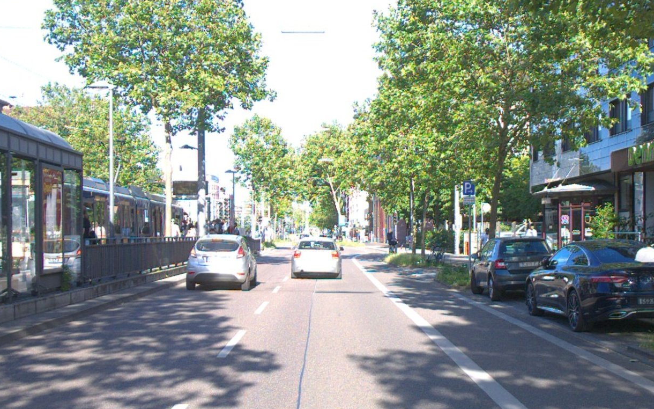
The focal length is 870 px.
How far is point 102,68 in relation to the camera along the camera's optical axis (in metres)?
31.1

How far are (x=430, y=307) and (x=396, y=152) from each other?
33887 millimetres

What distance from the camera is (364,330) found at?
14058mm

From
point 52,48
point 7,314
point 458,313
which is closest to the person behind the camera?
point 7,314

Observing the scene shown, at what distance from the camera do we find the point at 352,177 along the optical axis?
49466mm

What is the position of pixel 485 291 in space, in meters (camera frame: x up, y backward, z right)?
(-2.31, -23.91, 4.40)

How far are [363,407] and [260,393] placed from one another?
1.14 metres

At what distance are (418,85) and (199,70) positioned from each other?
27.3 ft

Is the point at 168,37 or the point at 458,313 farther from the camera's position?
the point at 168,37

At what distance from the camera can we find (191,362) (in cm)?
1036

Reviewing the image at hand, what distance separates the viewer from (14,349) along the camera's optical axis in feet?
37.0

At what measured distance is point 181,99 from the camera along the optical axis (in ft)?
98.6

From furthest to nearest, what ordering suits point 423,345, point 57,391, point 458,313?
point 458,313, point 423,345, point 57,391

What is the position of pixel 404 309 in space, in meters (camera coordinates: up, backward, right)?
(-2.10, -18.04, 1.63)

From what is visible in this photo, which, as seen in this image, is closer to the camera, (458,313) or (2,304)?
(2,304)

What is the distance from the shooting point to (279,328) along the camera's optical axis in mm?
14284

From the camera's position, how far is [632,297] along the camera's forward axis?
13149mm

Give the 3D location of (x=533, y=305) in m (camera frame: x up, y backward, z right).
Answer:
(-1.94, -17.28, 4.14)

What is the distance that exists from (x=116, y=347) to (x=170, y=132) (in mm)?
21984

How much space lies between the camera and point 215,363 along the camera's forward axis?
1029 centimetres

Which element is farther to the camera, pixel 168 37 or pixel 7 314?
pixel 168 37

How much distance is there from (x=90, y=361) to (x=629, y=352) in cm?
703

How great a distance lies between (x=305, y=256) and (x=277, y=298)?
887 cm
